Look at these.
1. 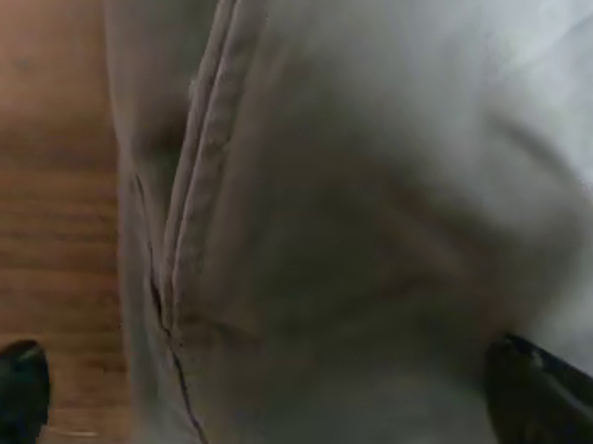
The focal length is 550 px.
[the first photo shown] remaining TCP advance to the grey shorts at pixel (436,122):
4 cm.
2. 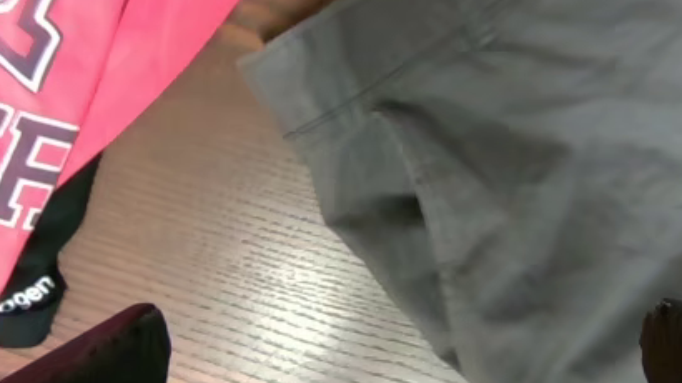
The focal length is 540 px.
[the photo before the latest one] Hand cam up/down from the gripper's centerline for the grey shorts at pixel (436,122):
Up.
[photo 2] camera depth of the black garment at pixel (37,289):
25 cm.
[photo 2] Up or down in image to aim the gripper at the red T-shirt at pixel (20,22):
Up.
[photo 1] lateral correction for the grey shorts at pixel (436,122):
4 cm to the right.
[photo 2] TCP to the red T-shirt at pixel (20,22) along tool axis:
16 cm.
